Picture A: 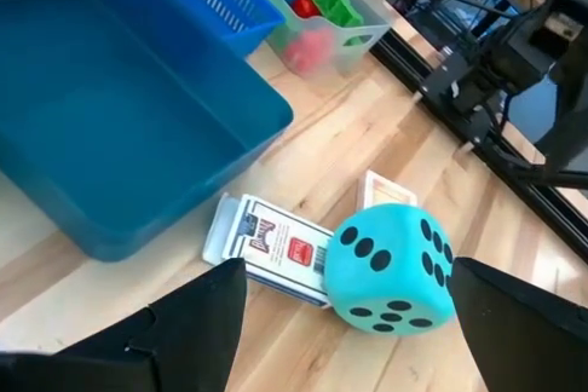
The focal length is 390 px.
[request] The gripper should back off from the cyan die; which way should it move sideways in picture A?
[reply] Left
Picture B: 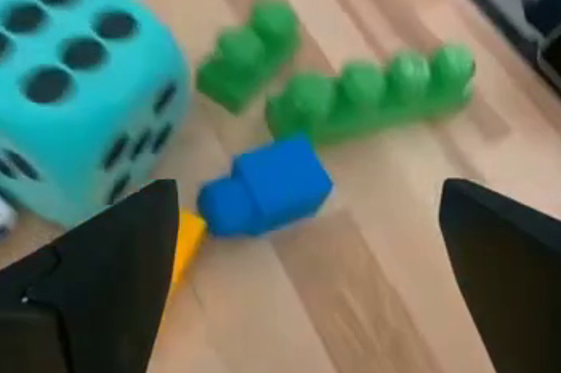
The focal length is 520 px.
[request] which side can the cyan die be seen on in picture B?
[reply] Left
